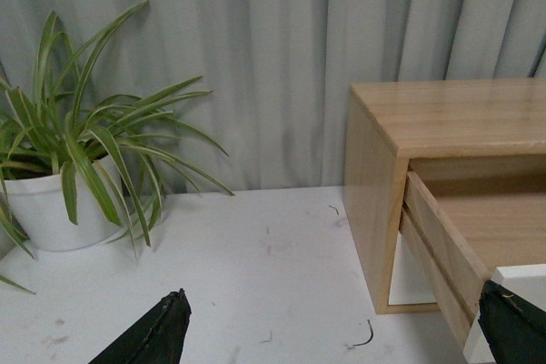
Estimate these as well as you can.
**Question:** How far to the left or right of where the gripper is pointing is the potted spider plant at [64, 180]? A rough figure will do. Answer in a sentence.
**Answer:** Laterally, the potted spider plant at [64, 180] lies away from the gripper tips by 264mm left.

